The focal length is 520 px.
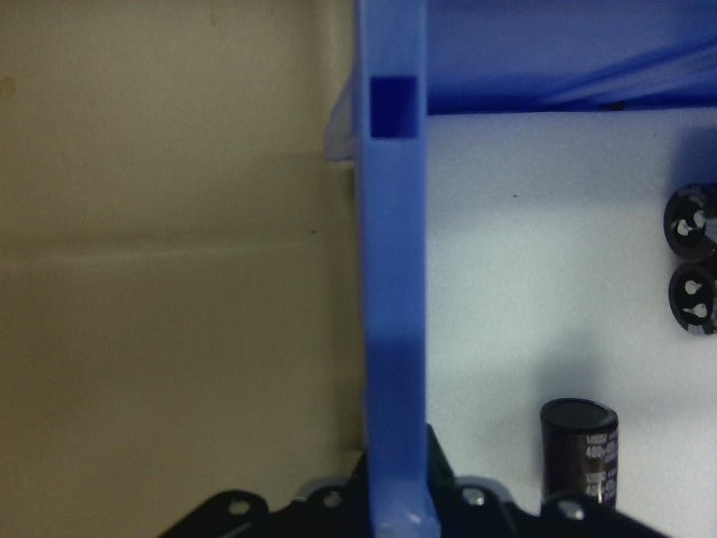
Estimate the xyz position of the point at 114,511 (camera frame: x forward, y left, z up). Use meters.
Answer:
(0.274, 0.132, -0.129)

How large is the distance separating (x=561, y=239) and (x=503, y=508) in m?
0.188

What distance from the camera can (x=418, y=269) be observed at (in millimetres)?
103

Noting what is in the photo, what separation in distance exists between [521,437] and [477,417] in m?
0.028

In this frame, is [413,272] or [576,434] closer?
[413,272]

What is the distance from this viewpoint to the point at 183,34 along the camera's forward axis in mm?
239

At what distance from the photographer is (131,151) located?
0.245 m

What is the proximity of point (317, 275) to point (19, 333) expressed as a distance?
149 millimetres

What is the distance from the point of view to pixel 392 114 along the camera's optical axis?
0.097 m

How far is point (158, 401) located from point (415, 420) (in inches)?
7.79

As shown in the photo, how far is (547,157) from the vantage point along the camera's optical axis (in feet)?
0.857

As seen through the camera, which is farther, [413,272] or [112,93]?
[112,93]

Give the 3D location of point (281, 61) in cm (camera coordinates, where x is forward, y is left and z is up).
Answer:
(24.5, 3.8, 9.8)

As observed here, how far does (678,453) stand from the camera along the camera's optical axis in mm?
298

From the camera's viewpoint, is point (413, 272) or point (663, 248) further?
point (663, 248)

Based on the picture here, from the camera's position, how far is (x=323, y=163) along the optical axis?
0.254 metres

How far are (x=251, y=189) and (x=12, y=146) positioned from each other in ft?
0.364

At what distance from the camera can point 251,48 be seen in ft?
0.798

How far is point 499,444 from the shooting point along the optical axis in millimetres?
282

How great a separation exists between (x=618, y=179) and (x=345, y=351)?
6.56 inches

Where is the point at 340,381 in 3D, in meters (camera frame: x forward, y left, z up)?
(0.273, 0.012, -0.060)
